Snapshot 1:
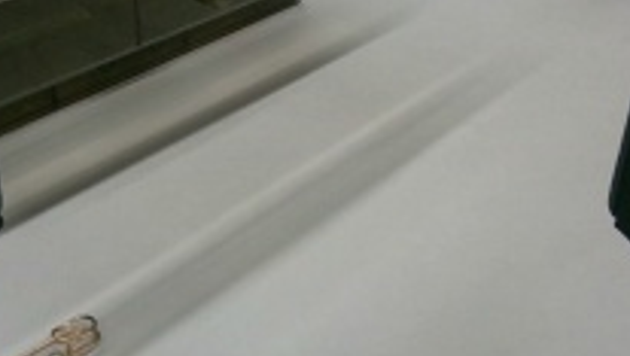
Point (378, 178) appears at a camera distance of 25.5 centimeters.
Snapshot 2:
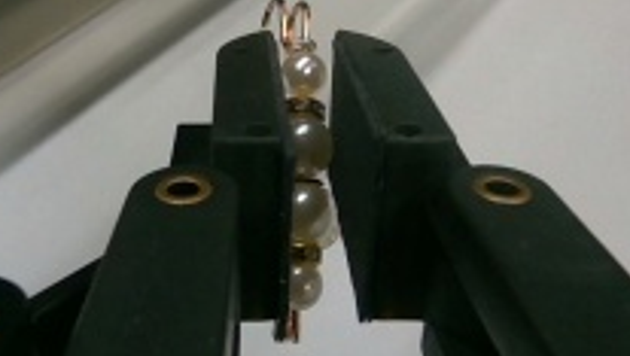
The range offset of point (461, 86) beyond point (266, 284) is 14.3 centimeters.
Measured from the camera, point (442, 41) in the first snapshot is 33.8 centimeters away.
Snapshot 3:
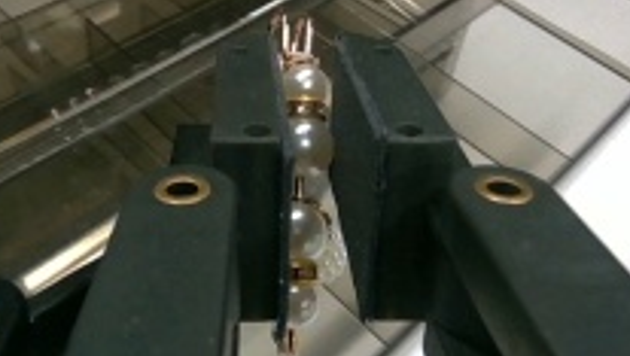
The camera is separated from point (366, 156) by 9.0 centimeters.
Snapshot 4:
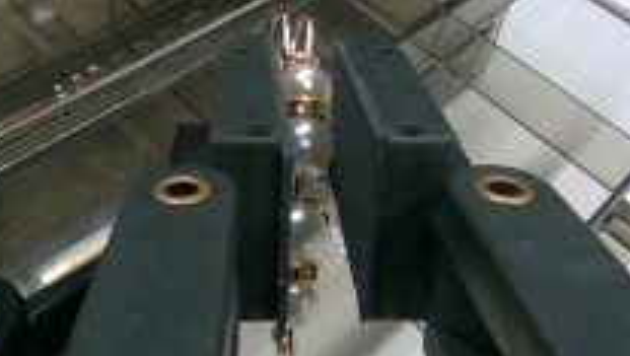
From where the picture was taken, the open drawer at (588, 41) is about 23.8 centimeters away.
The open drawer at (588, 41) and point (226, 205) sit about 20.2 centimeters from each other.
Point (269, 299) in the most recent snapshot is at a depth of 9.0 centimeters.
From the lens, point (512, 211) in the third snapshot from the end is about 7.5 centimeters away.
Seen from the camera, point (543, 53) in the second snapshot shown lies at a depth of 24.5 centimeters.
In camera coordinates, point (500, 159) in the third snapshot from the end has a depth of 21.6 centimeters.
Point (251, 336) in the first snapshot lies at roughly 19.8 centimeters from the camera.
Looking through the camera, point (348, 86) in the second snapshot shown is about 10.0 centimeters away.
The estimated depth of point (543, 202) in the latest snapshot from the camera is 7.7 centimeters.
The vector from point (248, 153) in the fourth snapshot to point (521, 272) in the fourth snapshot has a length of 3.5 centimeters.
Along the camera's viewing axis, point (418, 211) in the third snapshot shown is 8.7 centimeters out.
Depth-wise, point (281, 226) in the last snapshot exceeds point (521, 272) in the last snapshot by 2.1 centimeters.
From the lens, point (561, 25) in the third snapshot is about 24.4 centimeters away.
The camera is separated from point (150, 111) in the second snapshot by 20.6 centimeters.
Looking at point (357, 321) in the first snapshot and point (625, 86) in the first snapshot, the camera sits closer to point (357, 321) in the first snapshot.
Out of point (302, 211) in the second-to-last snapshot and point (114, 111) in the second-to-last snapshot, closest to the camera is point (302, 211) in the second-to-last snapshot.
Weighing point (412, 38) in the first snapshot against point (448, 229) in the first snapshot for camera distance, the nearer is point (448, 229) in the first snapshot.
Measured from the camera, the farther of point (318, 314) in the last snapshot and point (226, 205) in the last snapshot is point (318, 314) in the last snapshot.
